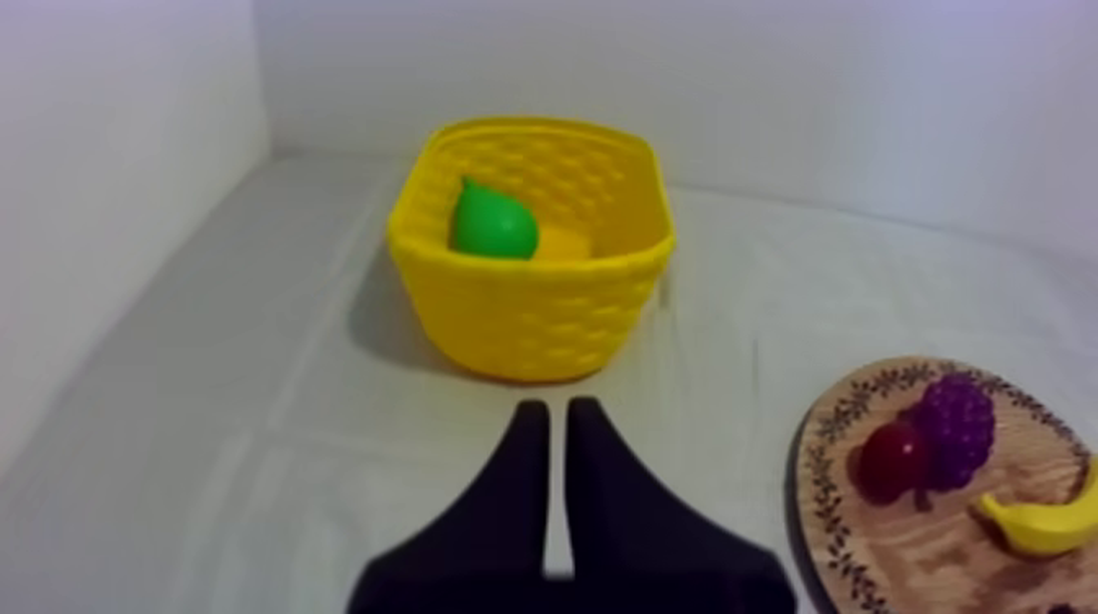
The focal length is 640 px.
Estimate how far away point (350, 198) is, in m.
0.659
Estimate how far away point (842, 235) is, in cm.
66.6
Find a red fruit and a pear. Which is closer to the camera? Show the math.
Red fruit: at (892, 461), depth: about 36.6 cm
Pear: at (492, 222), depth: about 51.9 cm
Compare the depths: 36.6 < 51.9
Answer: red fruit
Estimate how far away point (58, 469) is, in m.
0.354
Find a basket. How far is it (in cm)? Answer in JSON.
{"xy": [540, 311], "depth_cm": 39.7}
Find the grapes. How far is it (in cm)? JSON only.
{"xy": [956, 428], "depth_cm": 37.0}
